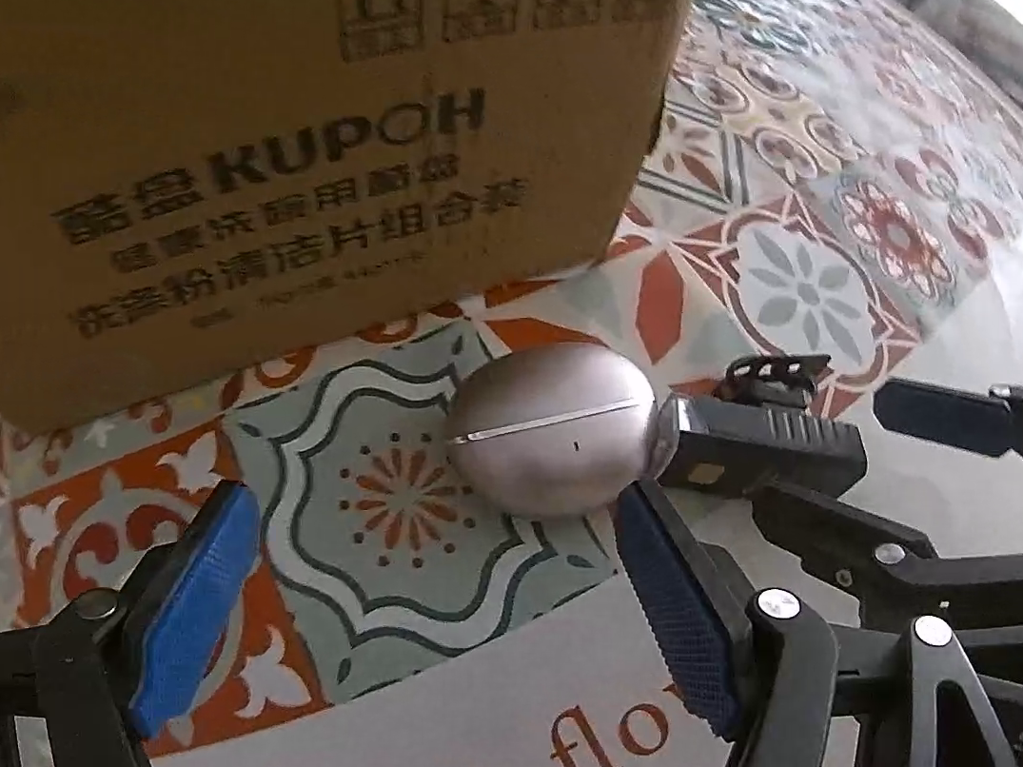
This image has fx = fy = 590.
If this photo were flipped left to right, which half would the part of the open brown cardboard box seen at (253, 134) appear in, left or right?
right
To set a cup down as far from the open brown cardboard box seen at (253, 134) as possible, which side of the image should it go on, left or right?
right
